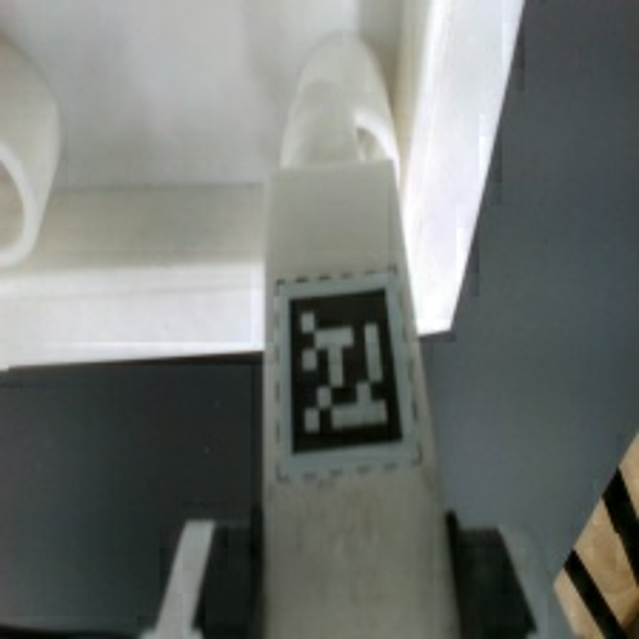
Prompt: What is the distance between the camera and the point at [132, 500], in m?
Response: 0.270 m, roughly.

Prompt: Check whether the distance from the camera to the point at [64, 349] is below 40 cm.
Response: yes

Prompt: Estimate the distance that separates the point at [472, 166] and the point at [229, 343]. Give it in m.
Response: Around 0.095 m, point to point.

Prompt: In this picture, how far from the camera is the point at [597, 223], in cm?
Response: Roughly 20.7 cm from the viewpoint.

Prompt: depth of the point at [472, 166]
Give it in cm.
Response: Estimated at 14.8 cm.

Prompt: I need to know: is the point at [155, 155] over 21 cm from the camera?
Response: no

